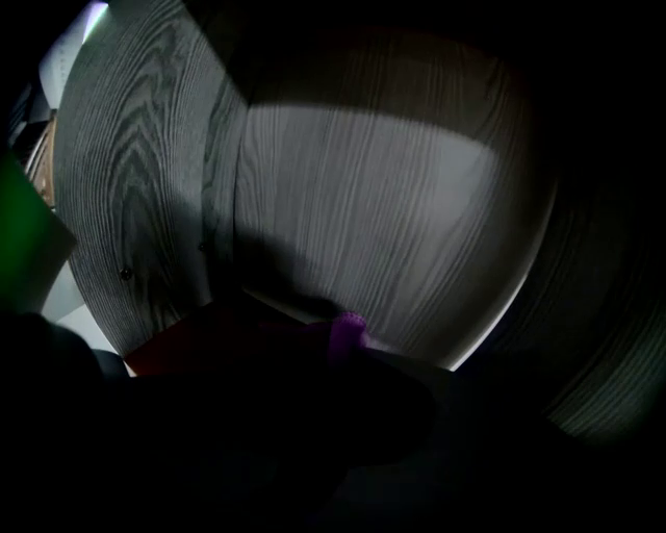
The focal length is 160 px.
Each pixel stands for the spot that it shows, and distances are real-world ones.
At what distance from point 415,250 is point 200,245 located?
6.58 inches

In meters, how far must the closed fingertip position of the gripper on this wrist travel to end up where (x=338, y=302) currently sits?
0.037

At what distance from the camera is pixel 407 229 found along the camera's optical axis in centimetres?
9.5

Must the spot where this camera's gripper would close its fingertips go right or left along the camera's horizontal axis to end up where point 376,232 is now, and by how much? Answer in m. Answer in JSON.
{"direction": "right", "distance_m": 0.036}

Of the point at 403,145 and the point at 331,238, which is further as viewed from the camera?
the point at 331,238

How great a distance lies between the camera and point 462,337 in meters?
0.106

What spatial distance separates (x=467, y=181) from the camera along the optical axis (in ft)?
0.231

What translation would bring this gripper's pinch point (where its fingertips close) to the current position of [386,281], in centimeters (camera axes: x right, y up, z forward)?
(4.6, 4.2, 0.7)

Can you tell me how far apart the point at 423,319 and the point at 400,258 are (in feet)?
0.182

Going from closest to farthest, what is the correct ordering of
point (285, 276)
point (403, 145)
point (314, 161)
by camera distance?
1. point (403, 145)
2. point (314, 161)
3. point (285, 276)

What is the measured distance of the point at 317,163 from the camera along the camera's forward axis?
0.317 ft

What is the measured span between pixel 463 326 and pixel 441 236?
0.079 metres

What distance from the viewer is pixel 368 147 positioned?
8.3 cm

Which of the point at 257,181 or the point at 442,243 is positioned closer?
the point at 442,243

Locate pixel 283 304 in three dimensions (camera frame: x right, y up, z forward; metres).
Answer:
(-0.052, -0.039, 0.157)

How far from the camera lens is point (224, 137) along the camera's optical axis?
0.088m

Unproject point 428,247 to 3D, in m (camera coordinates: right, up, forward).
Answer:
(0.063, 0.013, 0.094)

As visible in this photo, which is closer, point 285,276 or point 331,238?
point 331,238

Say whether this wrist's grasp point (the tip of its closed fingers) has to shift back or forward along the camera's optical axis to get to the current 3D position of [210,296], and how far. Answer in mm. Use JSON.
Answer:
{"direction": "forward", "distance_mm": 32}

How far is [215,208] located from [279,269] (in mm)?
78

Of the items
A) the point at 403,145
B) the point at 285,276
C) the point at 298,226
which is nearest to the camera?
the point at 403,145

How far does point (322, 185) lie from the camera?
0.334 feet

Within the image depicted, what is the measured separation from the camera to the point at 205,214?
0.103m

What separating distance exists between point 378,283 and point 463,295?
6.6 cm

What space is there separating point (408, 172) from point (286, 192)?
3.41 inches

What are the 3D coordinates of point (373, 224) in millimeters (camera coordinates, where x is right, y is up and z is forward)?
(26, 29, 101)

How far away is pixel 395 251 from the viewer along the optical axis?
0.337 feet
